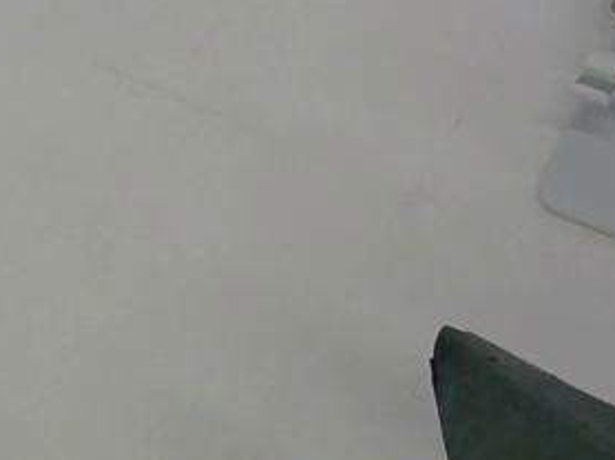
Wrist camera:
Input: How far would I have to move to get from the spot at (x=574, y=5) to the spot at (x=509, y=246) in a straight line (cm)? Digits only.
Output: 12.3
Input: Give me the depth of the spot at (x=509, y=246). (in cm) Digits only.
Output: 36.9
Input: If you measured straight from the spot at (x=310, y=202) to the spot at (x=501, y=414) with a ruler, what would you get (cm)? Digits only.
Output: 27.7
